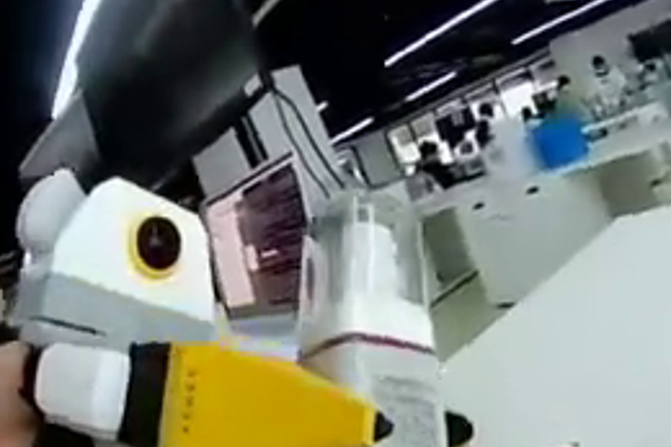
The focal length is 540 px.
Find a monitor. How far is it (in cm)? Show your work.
Location: (256, 220)
Edges: (247, 179), (274, 313)
Apparent size = √((274 - 247)² + (313 - 179)²) = 137 px
True size ≈ 21.2 cm
Distance = focal length × true size / apparent size = 540 × 21.2 / 137 = 83.6 cm
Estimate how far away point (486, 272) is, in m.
3.316
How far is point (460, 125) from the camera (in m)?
5.739
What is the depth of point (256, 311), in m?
0.876
